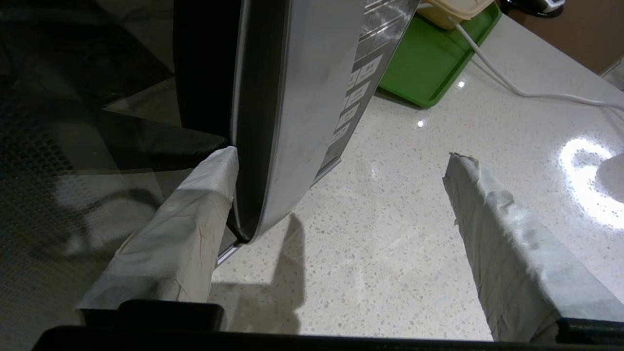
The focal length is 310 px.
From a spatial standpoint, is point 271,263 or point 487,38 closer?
point 271,263

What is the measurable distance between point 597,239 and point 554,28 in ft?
4.60

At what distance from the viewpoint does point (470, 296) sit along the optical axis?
0.896 feet

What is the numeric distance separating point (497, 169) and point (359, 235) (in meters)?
0.20

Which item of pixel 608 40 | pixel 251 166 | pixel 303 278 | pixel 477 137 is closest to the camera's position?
pixel 251 166

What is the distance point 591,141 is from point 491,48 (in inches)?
7.65

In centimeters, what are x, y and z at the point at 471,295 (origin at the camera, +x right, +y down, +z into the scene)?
(14.0, 10.5, 27.3)

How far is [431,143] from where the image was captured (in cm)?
36.3

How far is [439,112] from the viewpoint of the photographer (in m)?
0.39

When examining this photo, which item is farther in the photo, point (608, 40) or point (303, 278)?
point (608, 40)

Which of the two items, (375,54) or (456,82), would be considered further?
(456,82)

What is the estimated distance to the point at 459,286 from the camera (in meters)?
0.28

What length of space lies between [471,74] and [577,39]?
1337 mm

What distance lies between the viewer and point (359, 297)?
0.25m

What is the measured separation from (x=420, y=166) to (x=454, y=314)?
0.15m

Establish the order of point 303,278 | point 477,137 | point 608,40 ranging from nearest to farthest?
1. point 303,278
2. point 477,137
3. point 608,40

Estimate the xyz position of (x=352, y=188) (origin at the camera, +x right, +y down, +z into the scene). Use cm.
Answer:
(3.9, 1.2, 31.0)

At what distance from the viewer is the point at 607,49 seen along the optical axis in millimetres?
1305

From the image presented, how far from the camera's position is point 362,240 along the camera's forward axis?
0.925 ft

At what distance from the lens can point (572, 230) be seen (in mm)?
349

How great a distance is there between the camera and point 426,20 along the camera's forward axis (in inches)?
18.52

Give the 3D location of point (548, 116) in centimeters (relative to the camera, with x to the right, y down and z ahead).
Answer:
(33.3, -8.5, 43.7)

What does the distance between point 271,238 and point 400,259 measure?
0.12 metres
